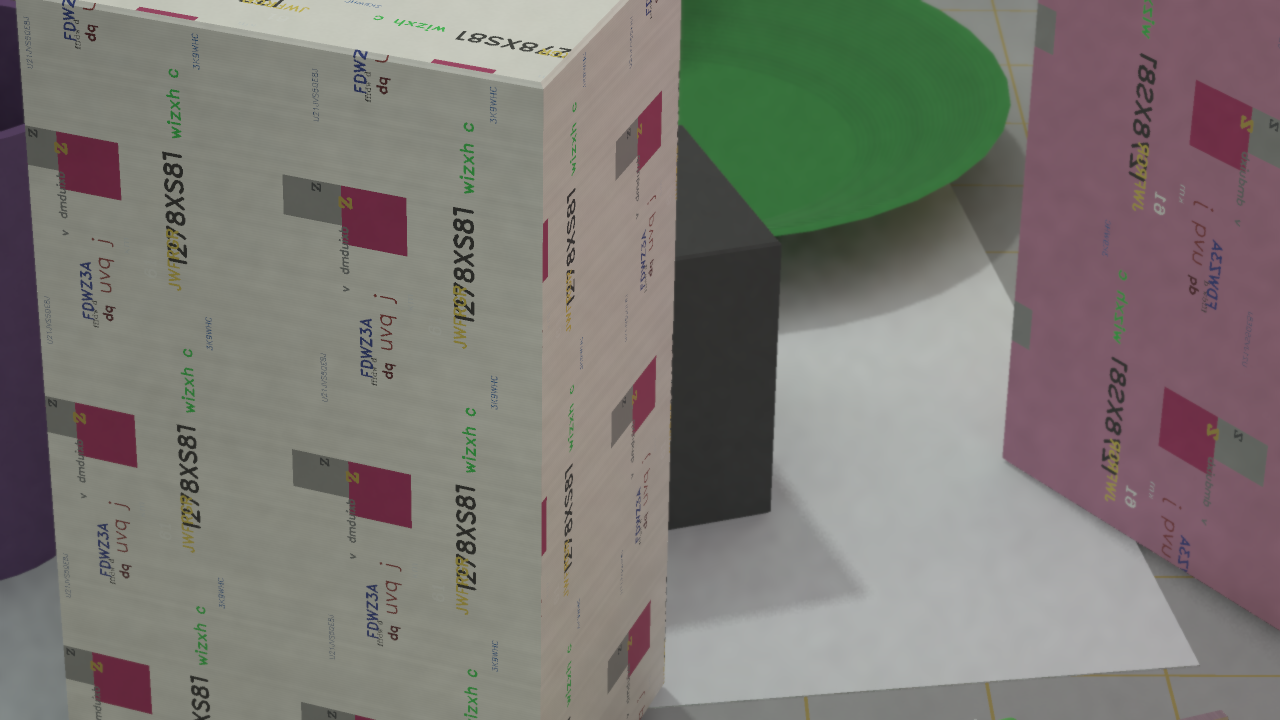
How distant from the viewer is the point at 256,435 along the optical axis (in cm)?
63.4

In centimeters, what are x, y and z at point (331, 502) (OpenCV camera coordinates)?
(-5.5, 2.5, 63.5)

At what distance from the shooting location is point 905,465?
2.582 ft

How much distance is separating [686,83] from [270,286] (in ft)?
1.128

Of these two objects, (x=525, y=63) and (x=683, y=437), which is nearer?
(x=525, y=63)

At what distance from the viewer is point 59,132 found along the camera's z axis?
0.619m

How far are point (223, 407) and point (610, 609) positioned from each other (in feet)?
0.279

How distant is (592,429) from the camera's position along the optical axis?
0.637m

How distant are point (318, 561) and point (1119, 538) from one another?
7.85 inches

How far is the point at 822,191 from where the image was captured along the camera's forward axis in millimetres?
894

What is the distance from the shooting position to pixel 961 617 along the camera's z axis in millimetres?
735

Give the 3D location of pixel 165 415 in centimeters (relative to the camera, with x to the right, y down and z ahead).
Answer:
(-8.5, 1.0, 64.0)

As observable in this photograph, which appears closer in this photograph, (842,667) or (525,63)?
(525,63)

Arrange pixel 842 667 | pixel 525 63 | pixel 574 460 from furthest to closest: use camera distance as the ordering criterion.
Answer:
pixel 842 667
pixel 574 460
pixel 525 63

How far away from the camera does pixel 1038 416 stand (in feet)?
2.540

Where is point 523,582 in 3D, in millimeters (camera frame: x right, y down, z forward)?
(-20, 39, 628)

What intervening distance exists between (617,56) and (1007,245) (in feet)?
0.935

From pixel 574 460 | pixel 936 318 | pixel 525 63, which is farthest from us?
pixel 936 318

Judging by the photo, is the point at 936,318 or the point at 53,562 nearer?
the point at 53,562

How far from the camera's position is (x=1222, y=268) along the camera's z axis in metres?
0.714

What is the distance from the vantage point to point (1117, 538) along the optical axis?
76.2 centimetres

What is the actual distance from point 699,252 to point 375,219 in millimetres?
140
